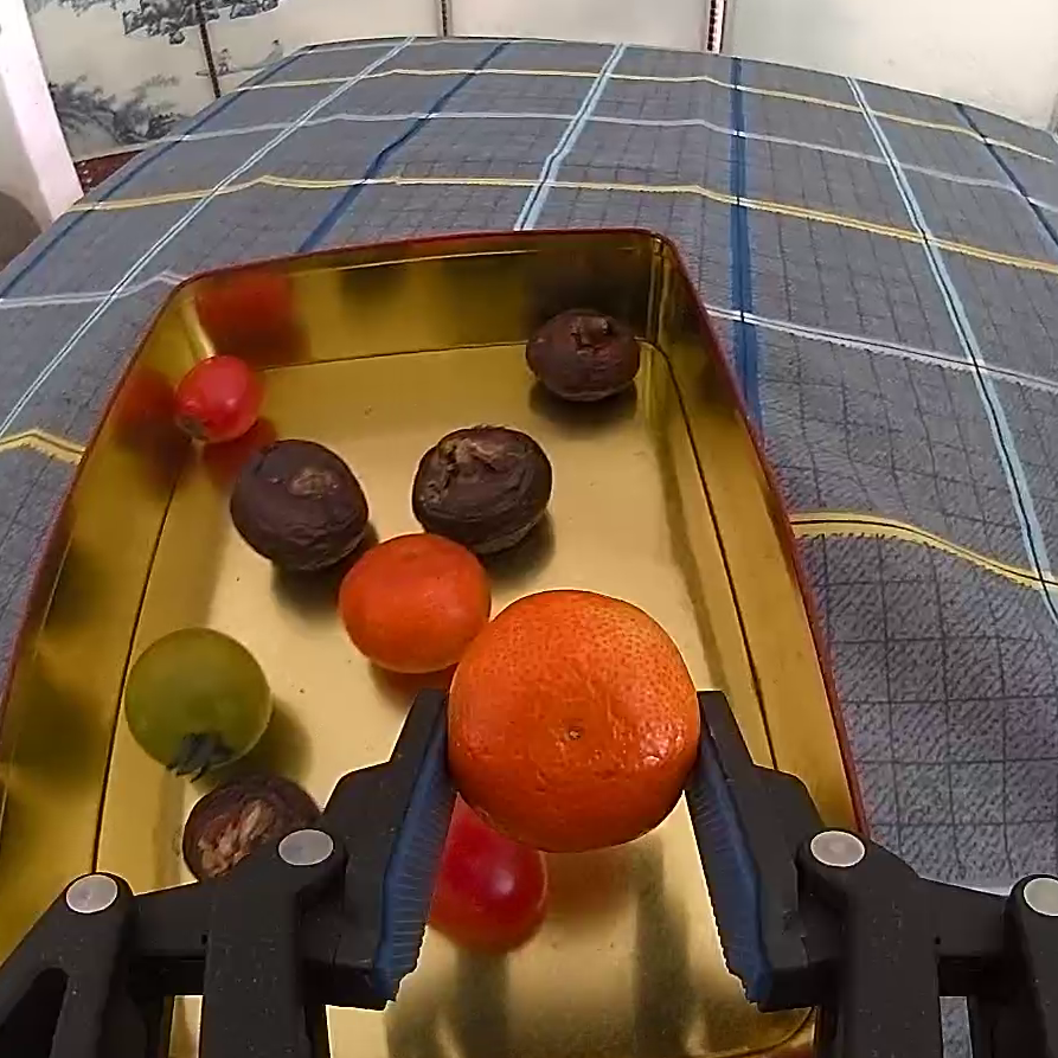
If the photo were cut vertically halfway between the smaller tangerine at (414, 603) and the small red tomato at (218, 399), would the smaller tangerine at (414, 603) be on the left or right piece?

right

Viewed upside down, would the small red tomato at (218, 399) look higher in the photo than the large orange at (574, 719)?

no

If things can only be pushed leftward in the camera's view, which of the green tomato at (198, 704) or the large orange at (574, 719) should be pushed to widen the gap between them?

the green tomato

Were this image turned on its side clockwise, would the smaller tangerine at (414, 603) be shown below or above the green tomato at (198, 704)?

below

If I tell a helper to swap the large orange at (574, 719) with the small red tomato at (218, 399), in which direction would they carry the small red tomato at (218, 399) across the image, left or right?

right

To hide the part of the gold-lined tin at (690, 311), which half of the photo should you cover, the right or left?

right

